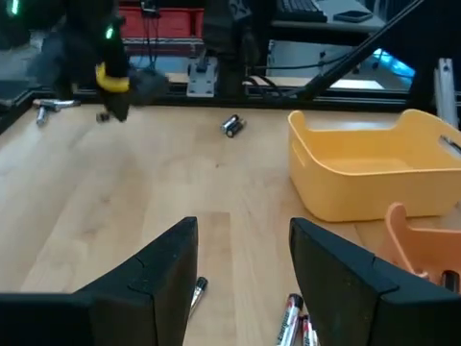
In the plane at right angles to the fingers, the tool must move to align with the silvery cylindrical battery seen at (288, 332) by 4.2 centimetres right and 14.2 centimetres down.
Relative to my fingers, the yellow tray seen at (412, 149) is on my right.
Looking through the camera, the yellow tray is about 42.8 centimetres away.
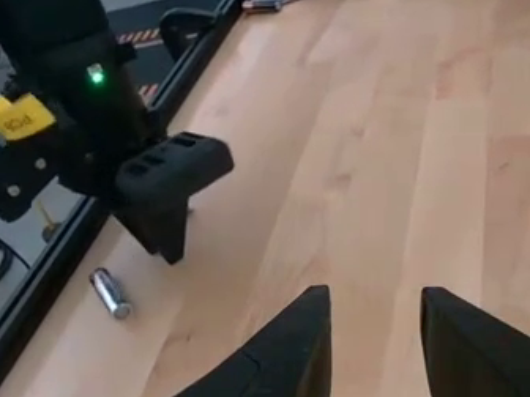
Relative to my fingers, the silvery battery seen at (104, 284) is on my left.
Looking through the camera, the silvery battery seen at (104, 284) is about 35.9 centimetres away.
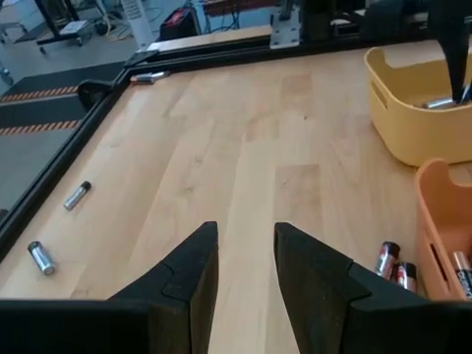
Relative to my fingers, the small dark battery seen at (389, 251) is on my right.
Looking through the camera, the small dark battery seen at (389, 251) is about 25.4 centimetres away.
